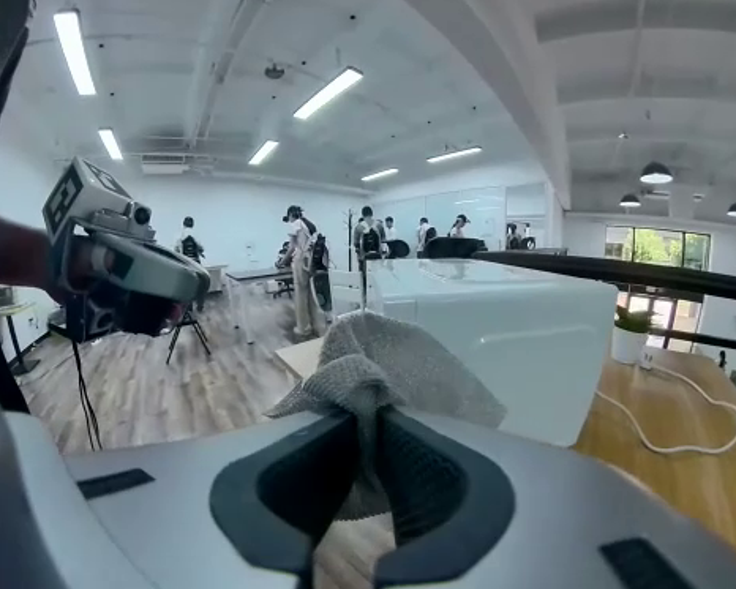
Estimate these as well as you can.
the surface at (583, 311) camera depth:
0.22 m
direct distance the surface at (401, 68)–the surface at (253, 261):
4.81 m
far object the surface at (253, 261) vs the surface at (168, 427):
The surface at (253, 261)
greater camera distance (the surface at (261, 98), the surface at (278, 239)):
The surface at (278, 239)
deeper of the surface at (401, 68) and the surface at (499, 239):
The surface at (499, 239)
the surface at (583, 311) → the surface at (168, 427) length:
2.04 m
